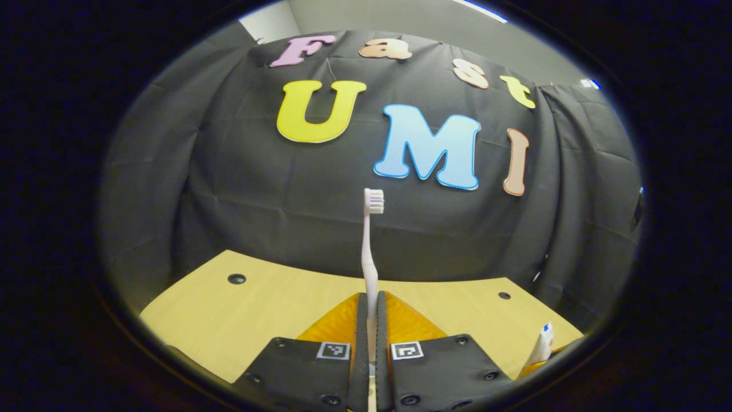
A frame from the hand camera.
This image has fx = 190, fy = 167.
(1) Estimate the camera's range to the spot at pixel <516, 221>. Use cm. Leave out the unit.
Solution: 52.7
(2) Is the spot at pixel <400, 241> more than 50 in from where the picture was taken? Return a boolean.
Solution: false
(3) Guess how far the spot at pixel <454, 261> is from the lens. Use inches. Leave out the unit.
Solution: 23.7
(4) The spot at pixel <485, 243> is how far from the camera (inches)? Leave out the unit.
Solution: 23.3
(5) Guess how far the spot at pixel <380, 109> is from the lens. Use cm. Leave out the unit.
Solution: 52.9
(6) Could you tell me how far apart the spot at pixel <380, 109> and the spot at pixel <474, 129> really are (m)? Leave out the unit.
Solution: 0.367
